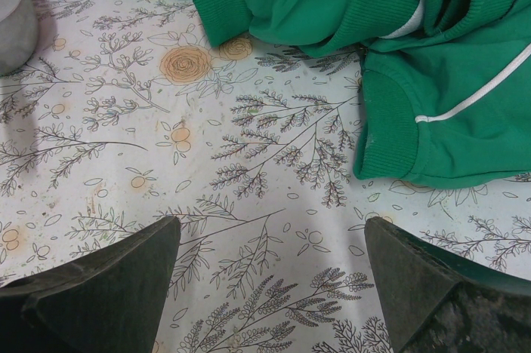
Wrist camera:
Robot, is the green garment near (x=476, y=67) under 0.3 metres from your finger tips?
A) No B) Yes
B
